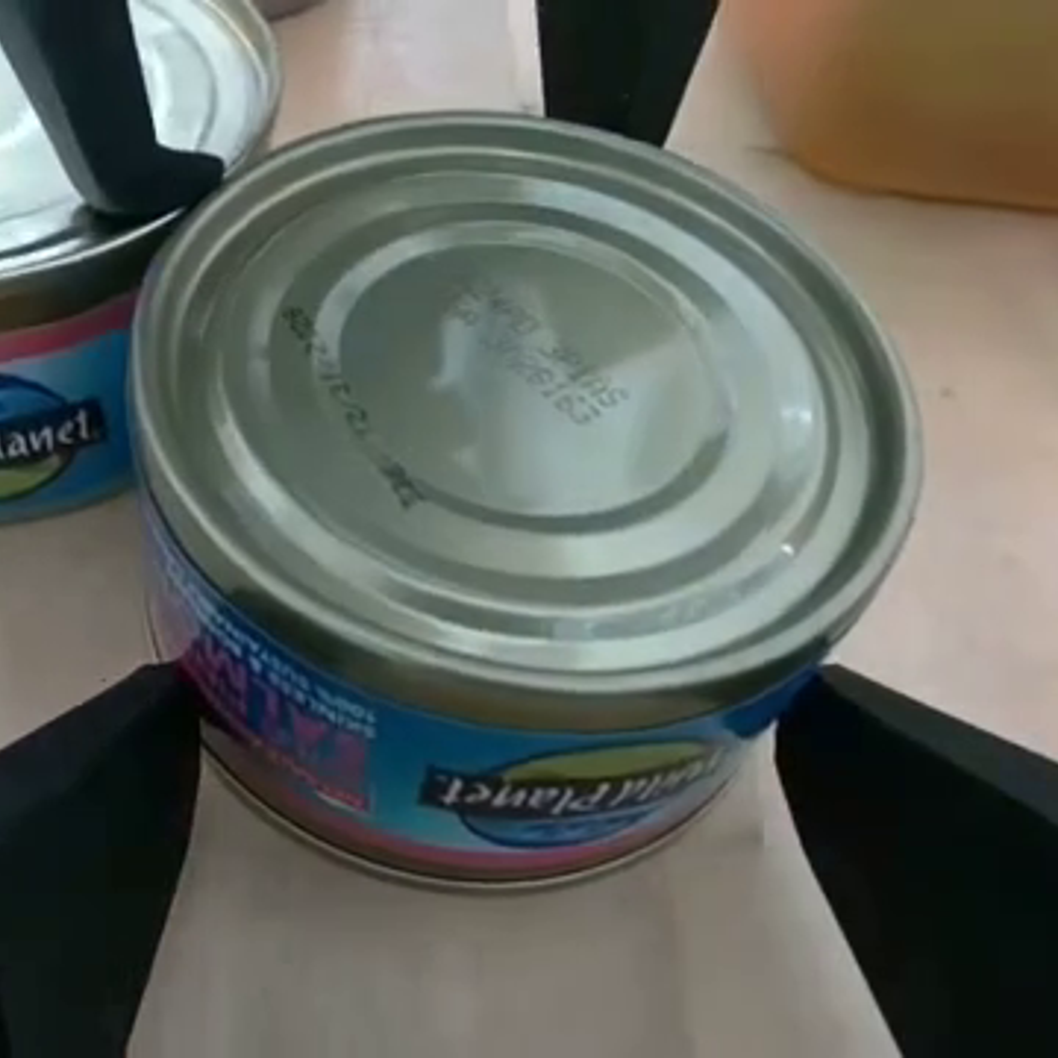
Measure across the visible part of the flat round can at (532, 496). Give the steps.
Actual span ≈ 8.7 cm
Edge pixels: (489, 114), (576, 876)
Apparent span = √((576 - 489)² + (876 - 114)²) = 767 px
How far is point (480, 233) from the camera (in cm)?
10.0
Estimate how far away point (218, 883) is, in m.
0.110
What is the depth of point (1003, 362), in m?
0.188
